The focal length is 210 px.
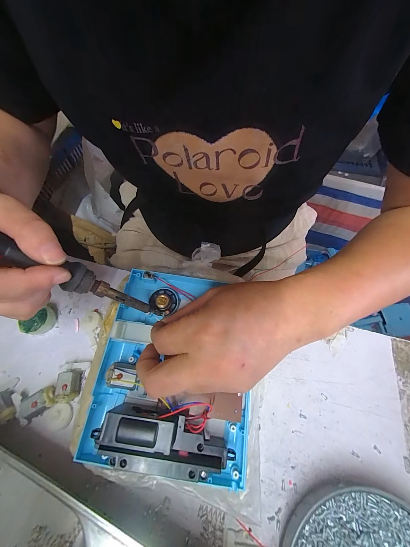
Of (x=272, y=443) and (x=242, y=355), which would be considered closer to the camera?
(x=242, y=355)

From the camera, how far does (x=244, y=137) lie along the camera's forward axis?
0.158 metres

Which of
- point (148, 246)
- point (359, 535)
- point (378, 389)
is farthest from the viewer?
point (148, 246)

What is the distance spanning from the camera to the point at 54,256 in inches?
5.47

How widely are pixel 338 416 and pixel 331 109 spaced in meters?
0.266

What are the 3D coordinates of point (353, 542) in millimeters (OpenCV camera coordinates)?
(119, 215, 168)

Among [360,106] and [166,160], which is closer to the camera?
[360,106]

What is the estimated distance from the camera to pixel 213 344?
0.435 feet

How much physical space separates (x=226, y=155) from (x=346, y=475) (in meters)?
0.300

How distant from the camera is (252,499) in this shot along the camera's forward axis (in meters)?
0.160

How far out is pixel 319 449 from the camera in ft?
0.653

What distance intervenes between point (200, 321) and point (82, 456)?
0.146 m

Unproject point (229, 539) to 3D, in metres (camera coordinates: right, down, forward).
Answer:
(0.020, 0.216, 0.171)

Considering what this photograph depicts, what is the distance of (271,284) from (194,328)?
2.72 inches

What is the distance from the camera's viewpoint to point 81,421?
0.174m

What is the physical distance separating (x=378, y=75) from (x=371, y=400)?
0.896ft

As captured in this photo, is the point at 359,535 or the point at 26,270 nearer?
the point at 26,270

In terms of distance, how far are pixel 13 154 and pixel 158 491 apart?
0.364m

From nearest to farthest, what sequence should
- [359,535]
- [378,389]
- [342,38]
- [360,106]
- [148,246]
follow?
[342,38]
[360,106]
[359,535]
[378,389]
[148,246]

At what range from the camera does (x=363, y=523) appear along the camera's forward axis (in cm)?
17.1

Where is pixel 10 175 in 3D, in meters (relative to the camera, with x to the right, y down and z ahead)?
(-0.196, -0.098, 0.211)

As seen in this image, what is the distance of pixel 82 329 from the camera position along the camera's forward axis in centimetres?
24.1

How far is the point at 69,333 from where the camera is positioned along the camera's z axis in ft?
0.790
